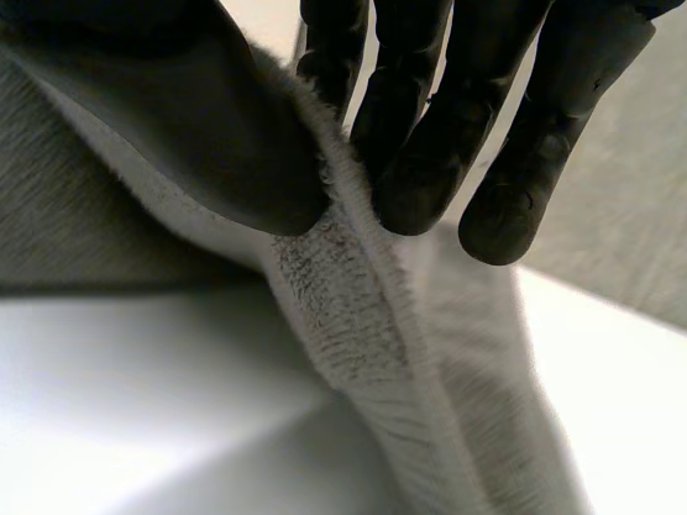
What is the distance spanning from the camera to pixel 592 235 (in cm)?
51.9

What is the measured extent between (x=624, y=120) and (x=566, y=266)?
0.16 m

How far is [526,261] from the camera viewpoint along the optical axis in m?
0.56

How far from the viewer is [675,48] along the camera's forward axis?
1.516 feet

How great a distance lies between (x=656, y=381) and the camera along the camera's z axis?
1.129ft

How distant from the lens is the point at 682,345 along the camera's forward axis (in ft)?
1.42

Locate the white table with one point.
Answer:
(113, 418)

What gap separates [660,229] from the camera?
1.571 ft

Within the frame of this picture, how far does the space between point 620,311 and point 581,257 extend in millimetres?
71

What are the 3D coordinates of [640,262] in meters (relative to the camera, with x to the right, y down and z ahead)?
(0.303, 0.005, 0.491)

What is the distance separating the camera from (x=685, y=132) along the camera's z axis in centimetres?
46.1

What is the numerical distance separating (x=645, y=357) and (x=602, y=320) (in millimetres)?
67

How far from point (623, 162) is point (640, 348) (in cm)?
20.2

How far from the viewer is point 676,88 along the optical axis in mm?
463

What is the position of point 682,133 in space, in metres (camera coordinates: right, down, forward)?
(0.324, -0.118, 0.462)
